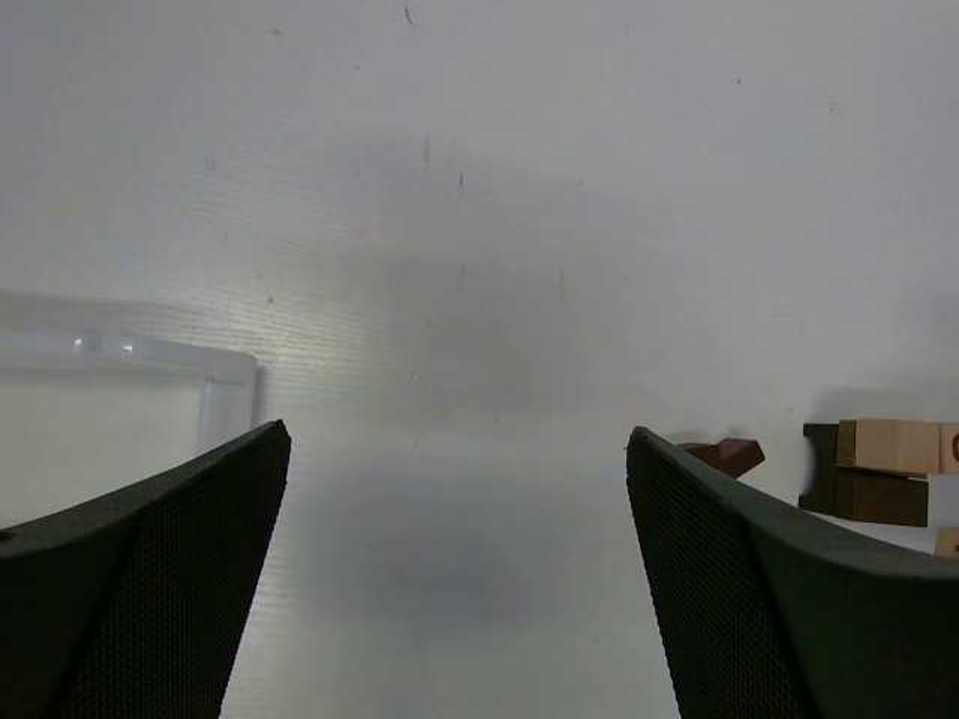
Question: Give me the width of the tan block at (880, 445), please.
Options: 17 mm | 30 mm | 51 mm | 89 mm
Answer: 30 mm

